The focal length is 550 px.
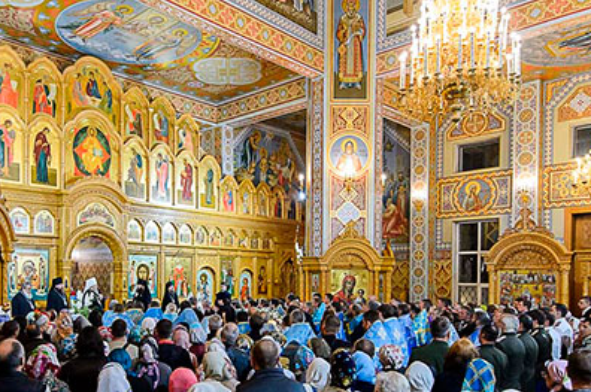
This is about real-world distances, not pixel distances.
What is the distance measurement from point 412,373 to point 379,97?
12743 millimetres

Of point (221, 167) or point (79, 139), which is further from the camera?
point (221, 167)

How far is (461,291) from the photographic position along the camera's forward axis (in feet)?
58.4

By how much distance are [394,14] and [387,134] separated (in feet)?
21.3

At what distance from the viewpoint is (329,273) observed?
14302 millimetres

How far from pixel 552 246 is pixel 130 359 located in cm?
1404

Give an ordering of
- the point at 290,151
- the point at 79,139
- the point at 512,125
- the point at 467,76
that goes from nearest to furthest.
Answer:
the point at 467,76 < the point at 79,139 < the point at 512,125 < the point at 290,151

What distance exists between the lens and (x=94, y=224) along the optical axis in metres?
14.2

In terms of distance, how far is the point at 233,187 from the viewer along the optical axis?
19.0 m

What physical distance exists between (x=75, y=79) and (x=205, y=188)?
5.24 m

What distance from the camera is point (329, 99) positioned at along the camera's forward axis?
15302mm

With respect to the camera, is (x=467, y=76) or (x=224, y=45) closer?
(x=467, y=76)

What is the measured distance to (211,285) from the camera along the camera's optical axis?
17.9m

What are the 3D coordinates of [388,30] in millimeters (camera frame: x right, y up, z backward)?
(2284, 4135, -15746)

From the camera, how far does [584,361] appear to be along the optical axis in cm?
316

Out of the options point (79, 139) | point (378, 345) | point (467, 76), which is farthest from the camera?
point (79, 139)

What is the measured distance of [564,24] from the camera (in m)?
13.7

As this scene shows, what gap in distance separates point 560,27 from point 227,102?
369 inches

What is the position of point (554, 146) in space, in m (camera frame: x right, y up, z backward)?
(7.09, 1.18, -16.86)

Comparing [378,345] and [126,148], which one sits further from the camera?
[126,148]

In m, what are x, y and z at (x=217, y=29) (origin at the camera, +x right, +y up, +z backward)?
(-1.85, 3.60, -13.02)

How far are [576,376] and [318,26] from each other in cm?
1361

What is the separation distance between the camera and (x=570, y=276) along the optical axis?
15769 millimetres
